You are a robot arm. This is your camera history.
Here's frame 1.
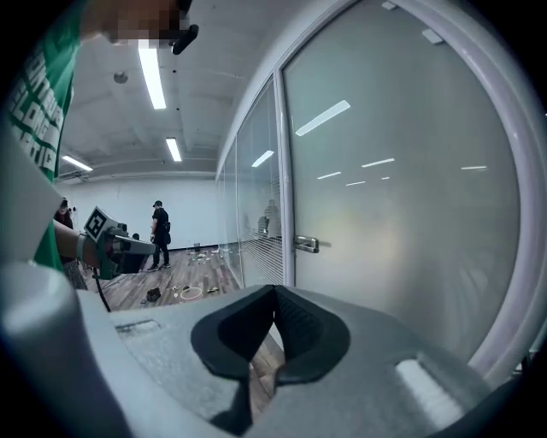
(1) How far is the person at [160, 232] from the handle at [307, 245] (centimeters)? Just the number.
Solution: 349.5
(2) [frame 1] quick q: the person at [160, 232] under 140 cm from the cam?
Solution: No
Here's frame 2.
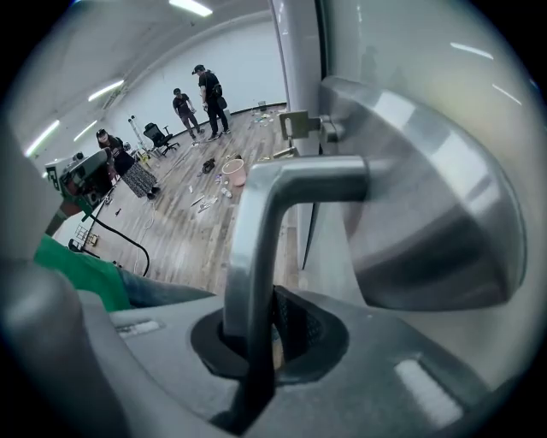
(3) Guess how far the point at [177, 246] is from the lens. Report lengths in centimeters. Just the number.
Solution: 125.8
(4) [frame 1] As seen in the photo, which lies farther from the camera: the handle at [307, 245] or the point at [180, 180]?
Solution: point at [180, 180]
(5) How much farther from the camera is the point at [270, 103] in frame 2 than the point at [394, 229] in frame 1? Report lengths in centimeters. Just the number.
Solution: 287.7
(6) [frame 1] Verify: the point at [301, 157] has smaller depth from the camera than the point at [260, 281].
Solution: Yes
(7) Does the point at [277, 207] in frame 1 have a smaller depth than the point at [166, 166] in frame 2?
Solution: Yes
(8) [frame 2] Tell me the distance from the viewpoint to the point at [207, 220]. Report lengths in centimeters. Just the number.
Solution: 138.2
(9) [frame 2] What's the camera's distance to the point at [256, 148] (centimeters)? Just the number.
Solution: 197.1
